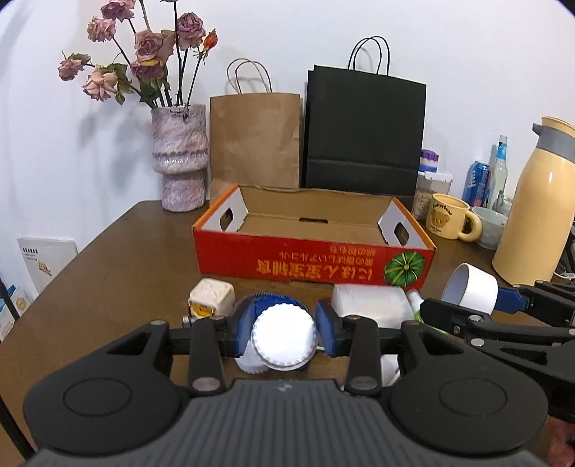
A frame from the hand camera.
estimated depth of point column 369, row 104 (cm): 48.4
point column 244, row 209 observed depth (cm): 54.8
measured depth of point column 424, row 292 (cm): 35.2
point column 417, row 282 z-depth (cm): 34.6
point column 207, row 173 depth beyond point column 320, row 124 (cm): 13.6
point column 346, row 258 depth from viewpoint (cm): 33.8
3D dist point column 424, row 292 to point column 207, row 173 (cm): 55.1
